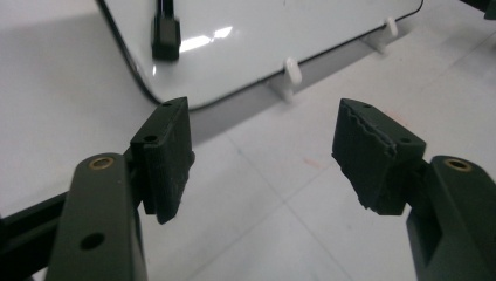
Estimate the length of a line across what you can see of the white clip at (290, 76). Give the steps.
Real size ≈ 2.8 cm
Endpoints: (278, 91), (298, 67)
Size in the image = √((298 - 278)² + (91 - 67)²) = 31 px
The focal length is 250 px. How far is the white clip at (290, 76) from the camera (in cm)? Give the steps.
Distance = focal length × real size / size in the image = 250 × 2.8 / 31 = 22.6 cm
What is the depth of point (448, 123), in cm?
25.9
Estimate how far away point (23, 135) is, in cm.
17.3
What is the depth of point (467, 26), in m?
0.412
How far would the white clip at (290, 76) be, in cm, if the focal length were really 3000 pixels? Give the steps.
Distance = focal length × real size / size in the image = 3000 × 2.8 / 31 = 271.0 cm
